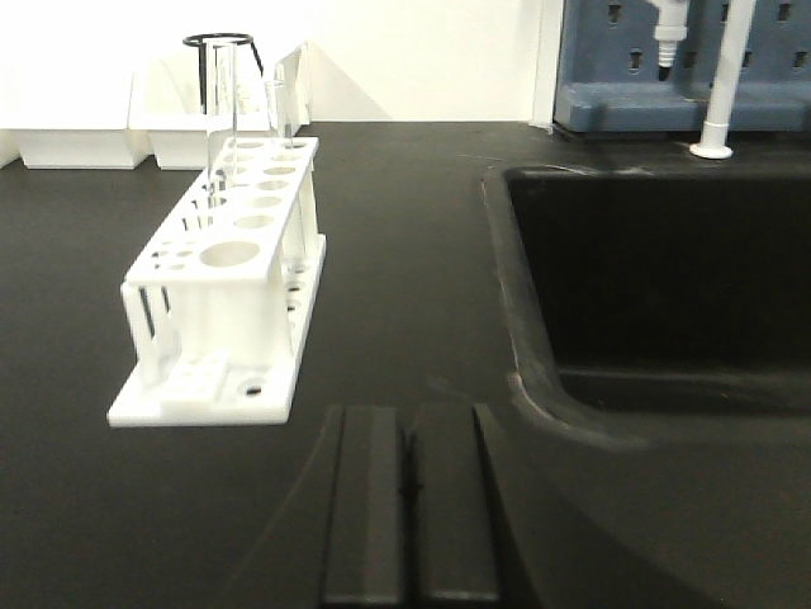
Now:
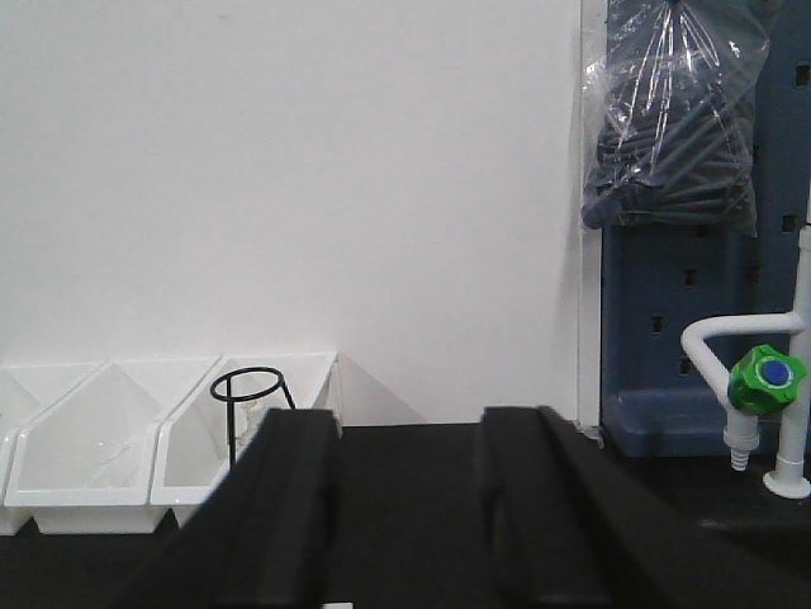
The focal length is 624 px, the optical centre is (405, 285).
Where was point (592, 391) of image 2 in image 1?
[548, 88]
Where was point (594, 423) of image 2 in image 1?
[547, 120]
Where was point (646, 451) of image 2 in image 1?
[590, 125]
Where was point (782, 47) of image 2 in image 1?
out of view
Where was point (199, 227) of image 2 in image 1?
out of view
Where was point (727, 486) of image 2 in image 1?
[659, 153]
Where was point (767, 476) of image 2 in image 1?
[693, 146]
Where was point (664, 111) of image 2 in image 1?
out of view
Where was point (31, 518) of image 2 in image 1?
[14, 159]
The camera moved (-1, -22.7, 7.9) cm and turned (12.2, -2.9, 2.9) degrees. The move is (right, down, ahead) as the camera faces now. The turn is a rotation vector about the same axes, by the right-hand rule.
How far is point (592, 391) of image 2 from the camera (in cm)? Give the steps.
Match in image 1: (548, 88)
Lens distortion: small
With the camera's turn undone = (548, 88) rotated by (-12.2, 2.9, -2.9) degrees = (568, 218)
Parallax in y = 218 - 391 = -173 px
Pixels from centre = 218 - 285 = -67 px
Depth = (focal length * move down - pixels from centre * move ahead) / parallax = (624 * (-22.7) - (-67) * 7.9) / (-173) = (-14164.8 - (-529.3)) / (-173) = -13635.5 / (-173) = 78.8 cm
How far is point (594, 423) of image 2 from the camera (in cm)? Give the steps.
Match in image 1: (547, 120)
Lens distortion: small
With the camera's turn undone = (547, 120) rotated by (-12.2, 2.9, -2.9) degrees = (570, 248)
Parallax in y = 248 - 423 = -175 px
Pixels from centre = 248 - 285 = -37 px
Depth = (focal length * move down - pixels from centre * move ahead) / parallax = (624 * (-22.7) - (-37) * 7.9) / (-175) = (-14164.8 - (-292.3)) / (-175) = -13872.5 / (-175) = 79.3 cm
